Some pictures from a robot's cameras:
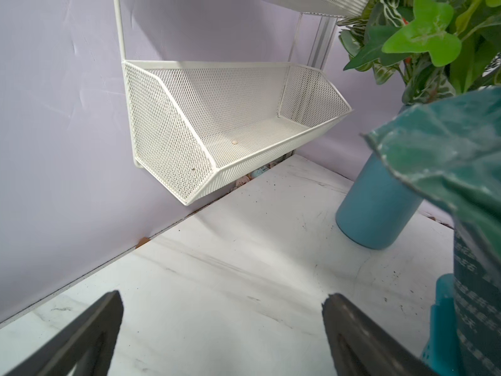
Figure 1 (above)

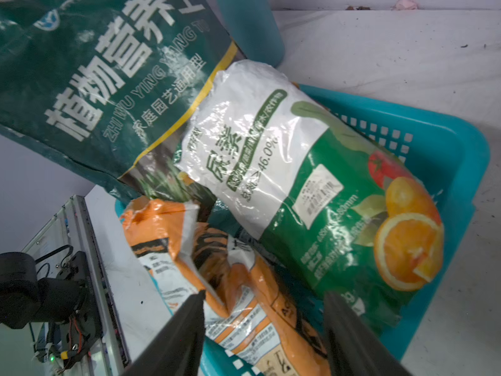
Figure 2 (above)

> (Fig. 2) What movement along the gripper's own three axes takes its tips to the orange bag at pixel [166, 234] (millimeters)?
left: 53, up: 13, forward: 29
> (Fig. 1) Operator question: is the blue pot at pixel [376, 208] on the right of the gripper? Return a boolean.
True
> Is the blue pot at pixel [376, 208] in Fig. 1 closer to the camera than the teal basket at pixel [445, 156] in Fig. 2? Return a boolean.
False
